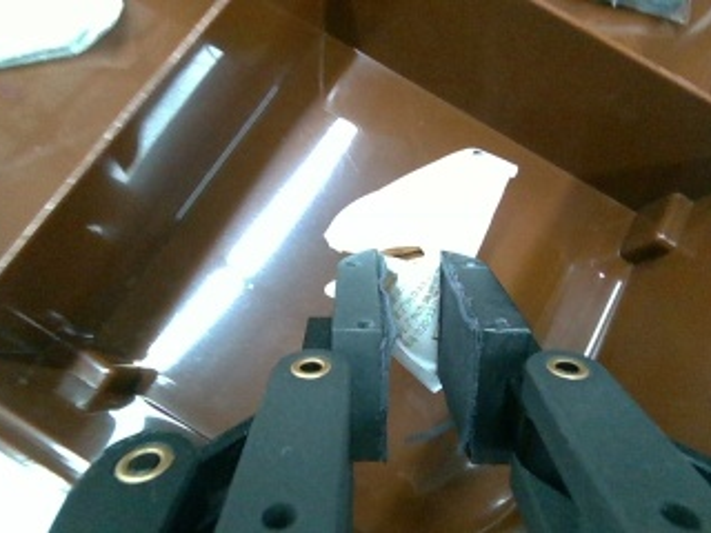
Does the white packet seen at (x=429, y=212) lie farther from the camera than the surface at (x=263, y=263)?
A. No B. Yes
A
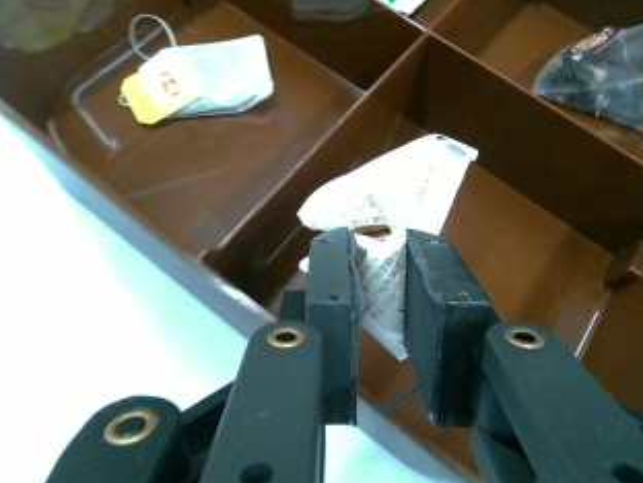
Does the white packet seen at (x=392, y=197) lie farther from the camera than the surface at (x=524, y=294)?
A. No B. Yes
A
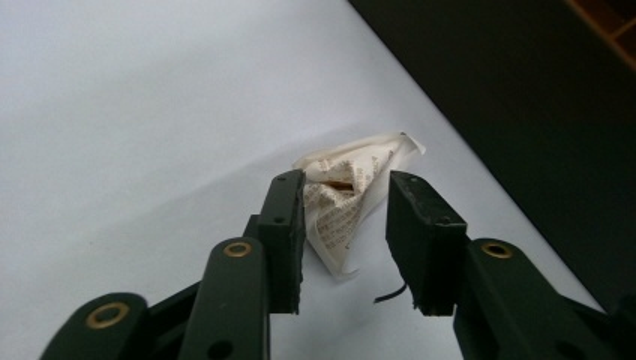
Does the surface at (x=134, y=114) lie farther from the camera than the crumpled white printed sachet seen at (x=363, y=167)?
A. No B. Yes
B
